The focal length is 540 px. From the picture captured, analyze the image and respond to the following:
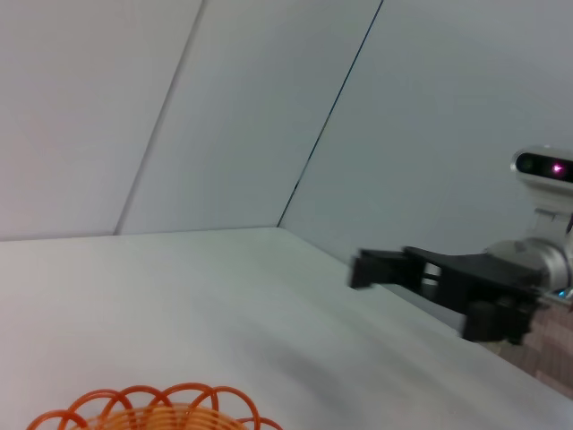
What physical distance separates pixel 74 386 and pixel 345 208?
637 mm

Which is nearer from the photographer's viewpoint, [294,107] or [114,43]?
[114,43]

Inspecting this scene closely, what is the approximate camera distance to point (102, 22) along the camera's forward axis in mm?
493

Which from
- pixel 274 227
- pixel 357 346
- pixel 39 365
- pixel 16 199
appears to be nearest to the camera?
pixel 39 365

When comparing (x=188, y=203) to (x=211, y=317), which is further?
(x=188, y=203)

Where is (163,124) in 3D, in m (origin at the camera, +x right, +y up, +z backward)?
(-0.132, 0.104, -0.617)

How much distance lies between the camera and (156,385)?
1.328ft

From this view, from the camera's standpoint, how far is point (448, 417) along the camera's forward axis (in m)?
0.55

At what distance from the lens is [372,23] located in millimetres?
905

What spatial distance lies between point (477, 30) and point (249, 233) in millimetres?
466

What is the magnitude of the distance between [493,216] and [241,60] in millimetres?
446

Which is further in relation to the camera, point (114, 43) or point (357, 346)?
point (357, 346)

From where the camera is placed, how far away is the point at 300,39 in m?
0.76

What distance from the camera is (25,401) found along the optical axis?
13.27 inches

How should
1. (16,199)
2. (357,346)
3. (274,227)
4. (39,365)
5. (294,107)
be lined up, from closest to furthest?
1. (39,365)
2. (16,199)
3. (357,346)
4. (294,107)
5. (274,227)

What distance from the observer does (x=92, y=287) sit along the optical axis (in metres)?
0.50

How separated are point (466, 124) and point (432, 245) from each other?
195 mm

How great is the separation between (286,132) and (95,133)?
36.3 cm

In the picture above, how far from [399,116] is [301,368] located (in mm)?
512

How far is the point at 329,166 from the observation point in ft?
3.12

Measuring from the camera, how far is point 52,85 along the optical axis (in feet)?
1.58

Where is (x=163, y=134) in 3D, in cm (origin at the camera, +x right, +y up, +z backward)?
(-13.4, 9.5, -62.5)

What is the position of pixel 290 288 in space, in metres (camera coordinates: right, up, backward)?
(0.013, -0.093, -0.714)
